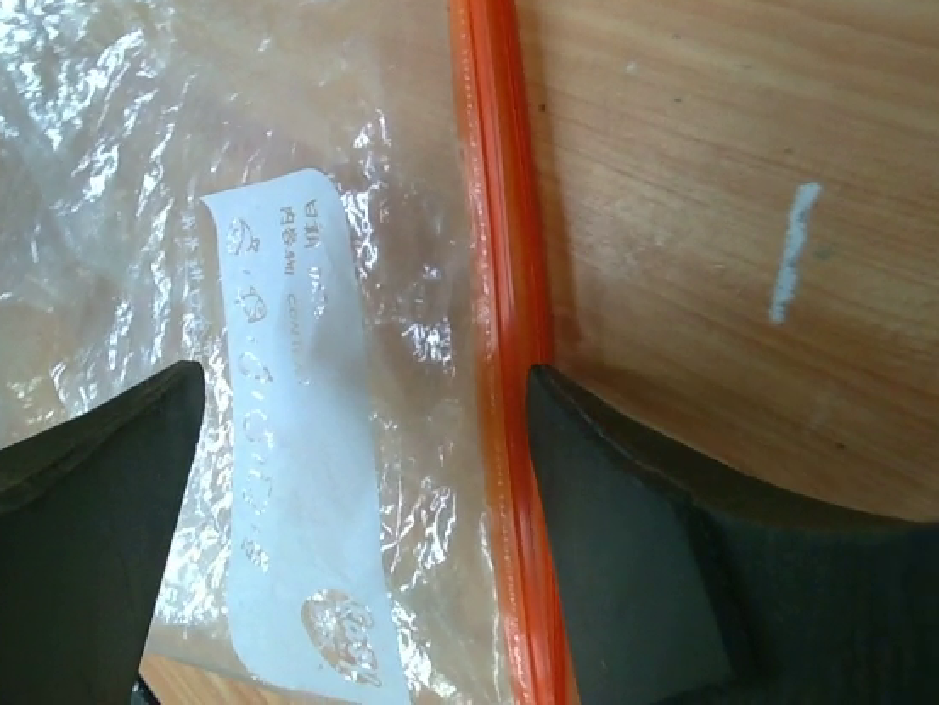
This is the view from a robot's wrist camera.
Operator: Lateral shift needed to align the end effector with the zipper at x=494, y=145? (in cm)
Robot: Right 3.0 centimetres.
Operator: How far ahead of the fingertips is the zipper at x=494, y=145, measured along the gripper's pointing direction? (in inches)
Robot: 1.6 inches.
